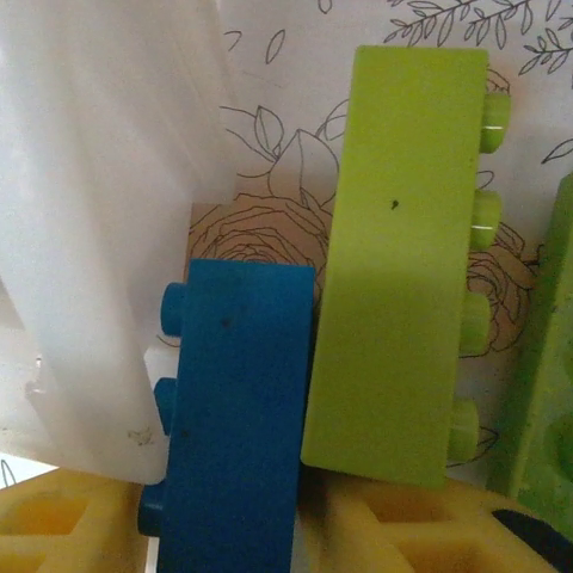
1. Which side of the lime green brick at pixel (399, 310), left or right from the camera's view, is nearer to the blue brick at pixel (221, 512) for a hand to reach in?
left
2. Reading the image line by line, starting at the top like a page of text, which of the lime green brick at pixel (399, 310) or the blue brick at pixel (221, 512) comes later?
the blue brick
3. If the screen darkens row by row starting at the bottom, which of the blue brick at pixel (221, 512) or the lime green brick at pixel (399, 310) goes dark first?
the blue brick
